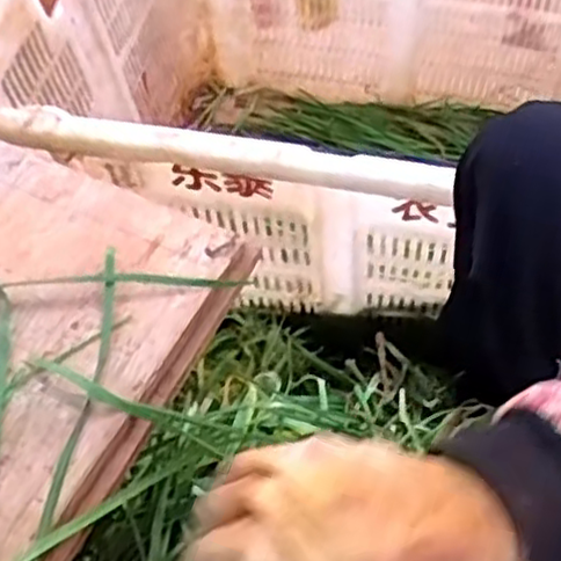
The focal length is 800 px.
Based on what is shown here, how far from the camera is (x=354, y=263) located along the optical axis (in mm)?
740

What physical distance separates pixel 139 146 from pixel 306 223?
0.154m

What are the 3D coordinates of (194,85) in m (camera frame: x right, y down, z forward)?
(-0.115, -0.266, 1.132)

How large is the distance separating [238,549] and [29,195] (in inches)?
15.14

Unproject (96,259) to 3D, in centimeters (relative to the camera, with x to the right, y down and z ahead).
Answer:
(-11.7, -1.3, 53.5)

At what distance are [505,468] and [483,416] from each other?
0.286 m

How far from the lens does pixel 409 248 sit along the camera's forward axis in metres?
0.708

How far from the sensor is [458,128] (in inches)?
41.17

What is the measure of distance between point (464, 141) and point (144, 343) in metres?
0.664

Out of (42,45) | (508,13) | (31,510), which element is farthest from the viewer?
(508,13)

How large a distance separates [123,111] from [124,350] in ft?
1.753

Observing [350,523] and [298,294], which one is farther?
[298,294]

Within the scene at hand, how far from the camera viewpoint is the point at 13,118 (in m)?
0.660

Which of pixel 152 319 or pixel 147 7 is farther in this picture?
pixel 147 7

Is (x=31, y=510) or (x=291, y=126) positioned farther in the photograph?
(x=291, y=126)

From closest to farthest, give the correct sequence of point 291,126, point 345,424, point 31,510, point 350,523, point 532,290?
1. point 350,523
2. point 31,510
3. point 532,290
4. point 345,424
5. point 291,126

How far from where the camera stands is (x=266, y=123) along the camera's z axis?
1107 millimetres

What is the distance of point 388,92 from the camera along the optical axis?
3.572 feet

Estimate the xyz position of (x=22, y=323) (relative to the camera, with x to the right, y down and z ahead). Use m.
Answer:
(-0.157, 0.028, 0.513)

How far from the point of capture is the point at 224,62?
3.674ft

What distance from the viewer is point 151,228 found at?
0.547m

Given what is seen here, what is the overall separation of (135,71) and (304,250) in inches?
15.17

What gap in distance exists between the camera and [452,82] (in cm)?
105.7
